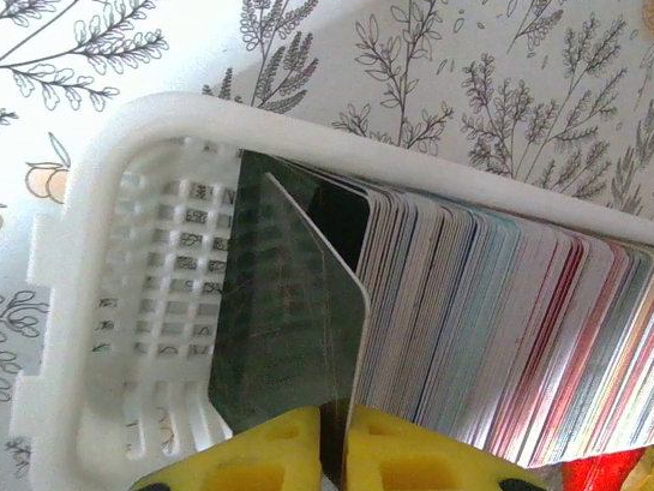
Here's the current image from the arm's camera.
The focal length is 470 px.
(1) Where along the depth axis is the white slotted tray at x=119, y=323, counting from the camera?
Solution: 13.8 cm.
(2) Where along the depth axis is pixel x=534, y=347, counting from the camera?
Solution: 14.0 cm.
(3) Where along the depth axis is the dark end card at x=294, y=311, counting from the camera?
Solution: 10.3 cm.
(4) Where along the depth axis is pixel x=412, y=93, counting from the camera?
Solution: 15.7 cm.
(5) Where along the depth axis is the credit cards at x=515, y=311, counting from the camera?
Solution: 13.0 cm.
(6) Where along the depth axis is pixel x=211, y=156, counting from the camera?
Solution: 13.3 cm.
